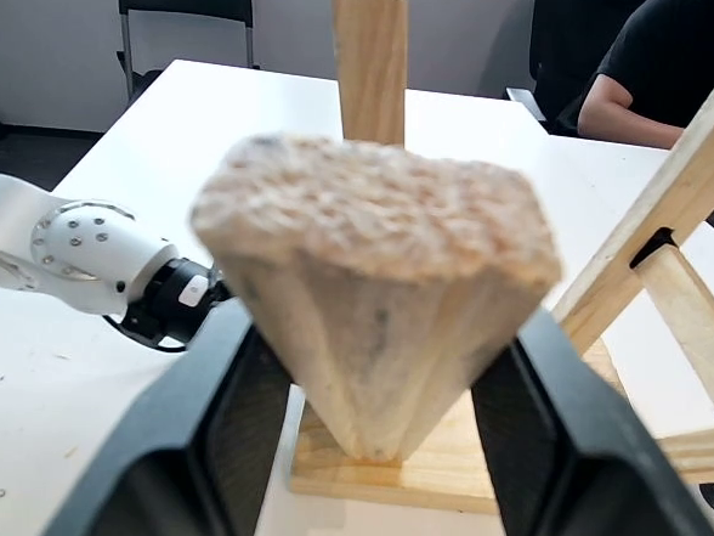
1. The spot at (88, 162) is how far from the camera, in inches? No need to be exact.
17 in
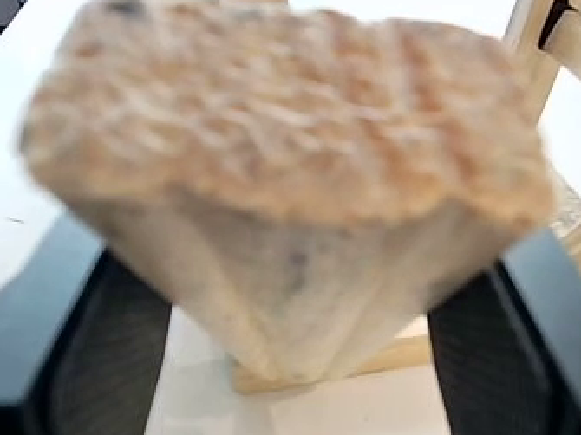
2. The spot at (129, 420) is how far from the camera, in inches? No need to be exact.
3 in
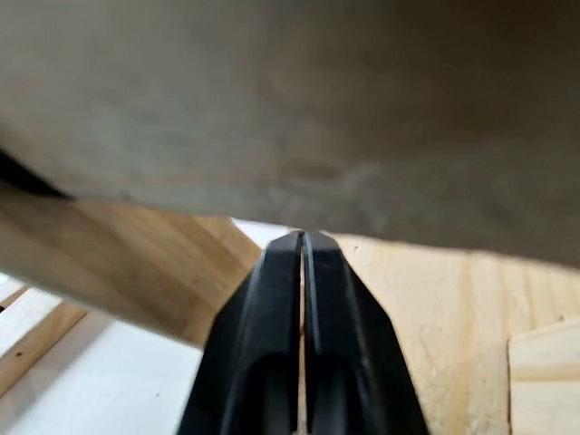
3. The spot at (434, 299) is how far from the camera, in inches? No need to be exact.
5 in
